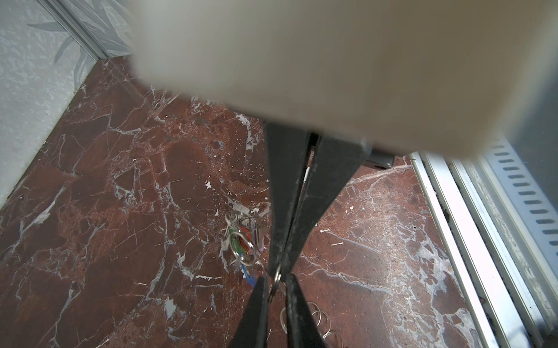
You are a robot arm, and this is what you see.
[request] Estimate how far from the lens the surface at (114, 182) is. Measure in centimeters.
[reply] 34.6
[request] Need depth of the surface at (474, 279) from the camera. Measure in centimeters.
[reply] 21.6
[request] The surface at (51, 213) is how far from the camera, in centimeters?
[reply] 33.5
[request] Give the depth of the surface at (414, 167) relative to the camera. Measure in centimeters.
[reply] 28.0
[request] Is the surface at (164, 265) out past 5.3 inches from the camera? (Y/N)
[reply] Y
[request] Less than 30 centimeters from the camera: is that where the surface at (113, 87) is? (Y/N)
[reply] N
